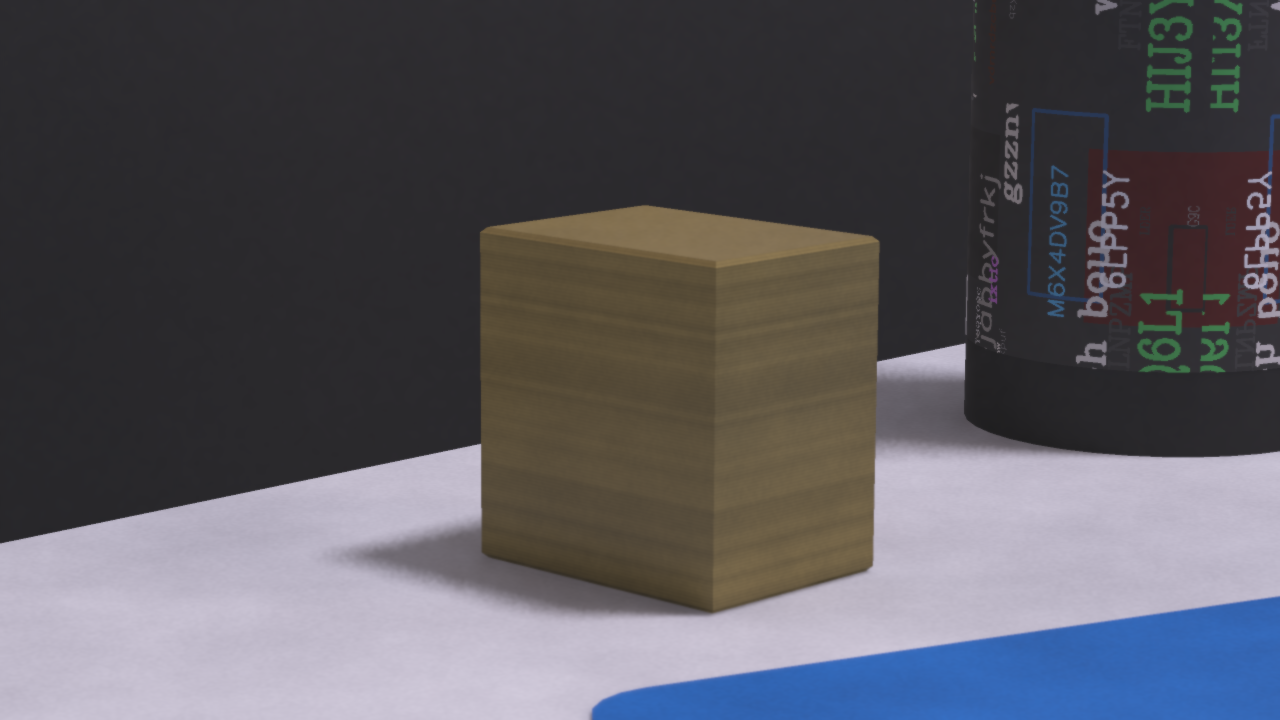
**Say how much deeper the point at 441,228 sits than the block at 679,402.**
33.5 centimetres

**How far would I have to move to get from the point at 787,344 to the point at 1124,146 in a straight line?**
11.6 centimetres

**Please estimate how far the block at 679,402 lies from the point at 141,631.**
8.1 centimetres

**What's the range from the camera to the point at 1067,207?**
55.2 centimetres

